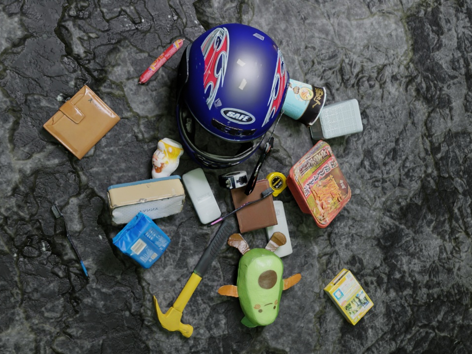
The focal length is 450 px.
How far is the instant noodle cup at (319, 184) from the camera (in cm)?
117.4
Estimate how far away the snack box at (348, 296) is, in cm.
127.6
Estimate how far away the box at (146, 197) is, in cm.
102.2
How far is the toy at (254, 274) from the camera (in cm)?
114.1
